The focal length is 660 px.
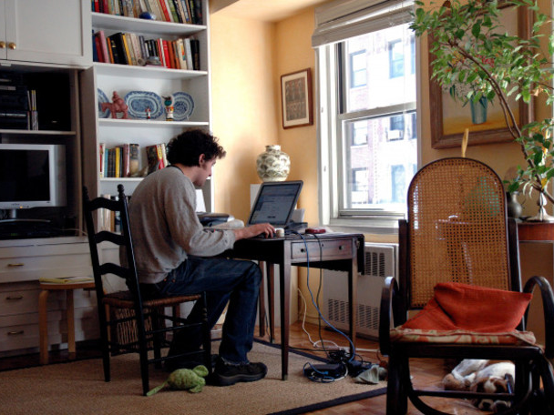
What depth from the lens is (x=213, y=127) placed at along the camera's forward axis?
4804 millimetres

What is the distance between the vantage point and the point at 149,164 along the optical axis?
4.50 meters

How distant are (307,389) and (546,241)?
1.26 m

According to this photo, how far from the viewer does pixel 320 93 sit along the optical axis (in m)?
4.68

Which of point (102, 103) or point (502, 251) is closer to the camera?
point (502, 251)

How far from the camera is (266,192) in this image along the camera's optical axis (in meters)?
3.84

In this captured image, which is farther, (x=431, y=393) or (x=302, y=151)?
(x=302, y=151)

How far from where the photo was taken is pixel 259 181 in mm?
5000

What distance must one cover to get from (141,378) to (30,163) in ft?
5.53

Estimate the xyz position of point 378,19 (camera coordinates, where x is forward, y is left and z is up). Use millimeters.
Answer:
(4095, -634, 1175)

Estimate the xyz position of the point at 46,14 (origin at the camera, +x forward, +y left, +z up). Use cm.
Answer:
(399, 140, 118)

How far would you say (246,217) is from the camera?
4965 millimetres

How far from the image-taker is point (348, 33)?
4.32 metres

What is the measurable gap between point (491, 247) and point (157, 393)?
1.60m

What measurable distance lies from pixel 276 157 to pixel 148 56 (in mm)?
1108

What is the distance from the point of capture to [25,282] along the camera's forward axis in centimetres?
386

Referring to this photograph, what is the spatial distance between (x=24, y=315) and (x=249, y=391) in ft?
5.30

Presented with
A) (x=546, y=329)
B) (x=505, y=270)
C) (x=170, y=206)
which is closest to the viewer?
(x=546, y=329)

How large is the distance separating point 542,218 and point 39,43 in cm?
302

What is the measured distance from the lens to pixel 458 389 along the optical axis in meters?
2.85

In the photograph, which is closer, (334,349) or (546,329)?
(546,329)

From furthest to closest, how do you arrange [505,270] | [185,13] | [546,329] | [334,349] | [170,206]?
[185,13] > [334,349] > [170,206] > [505,270] > [546,329]

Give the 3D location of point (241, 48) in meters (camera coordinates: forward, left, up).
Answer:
(4.95, 0.27, 1.20)
